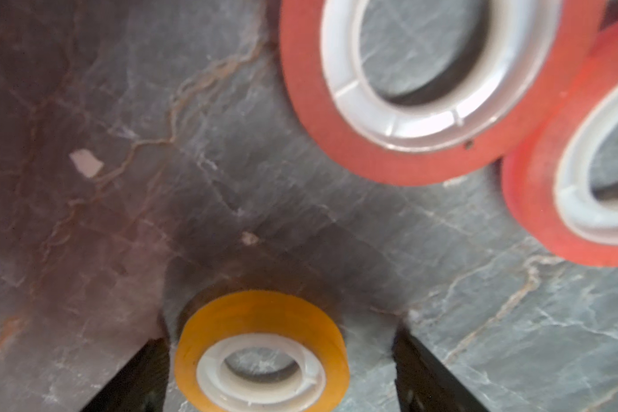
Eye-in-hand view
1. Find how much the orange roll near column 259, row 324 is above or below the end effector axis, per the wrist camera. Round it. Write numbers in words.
two centimetres up
